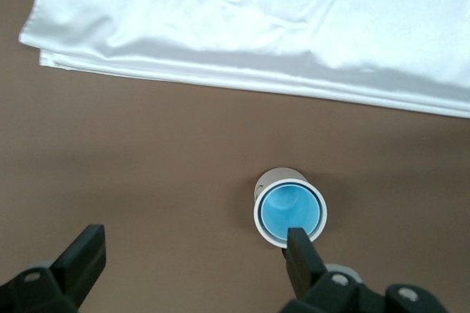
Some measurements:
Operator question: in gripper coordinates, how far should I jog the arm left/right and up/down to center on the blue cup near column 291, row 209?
right 121 mm and down 90 mm

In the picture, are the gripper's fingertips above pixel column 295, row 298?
yes

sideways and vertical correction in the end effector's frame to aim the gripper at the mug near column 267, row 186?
right 77 mm and down 40 mm

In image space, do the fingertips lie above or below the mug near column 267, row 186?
below

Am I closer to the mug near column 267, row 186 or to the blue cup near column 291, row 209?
the mug

